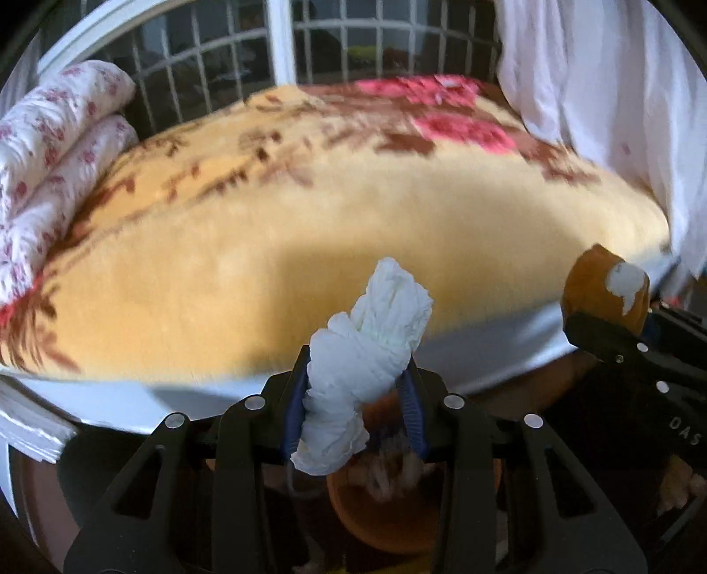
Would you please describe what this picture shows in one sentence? A black gripper holds a twisted, crumpled white wad in front of a surface covered with a yellow floral blanket, with a window behind it, a white curtain on the right and folded floral fabric on the left.
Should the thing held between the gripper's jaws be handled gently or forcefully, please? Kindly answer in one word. Gently
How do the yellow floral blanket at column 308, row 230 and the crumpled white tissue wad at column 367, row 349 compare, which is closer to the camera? The crumpled white tissue wad is closer to the camera.
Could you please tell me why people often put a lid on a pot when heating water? A lid keeps the heat in, so the water boils sooner.
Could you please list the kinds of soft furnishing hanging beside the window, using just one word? Curtain
